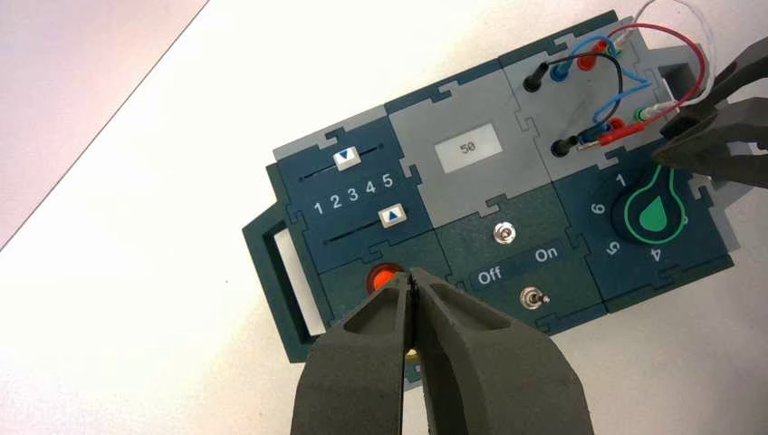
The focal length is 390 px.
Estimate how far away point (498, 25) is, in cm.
40.6
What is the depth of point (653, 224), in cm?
29.5
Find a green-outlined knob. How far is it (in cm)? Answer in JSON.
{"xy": [648, 217], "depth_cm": 29.5}
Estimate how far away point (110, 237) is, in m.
0.42
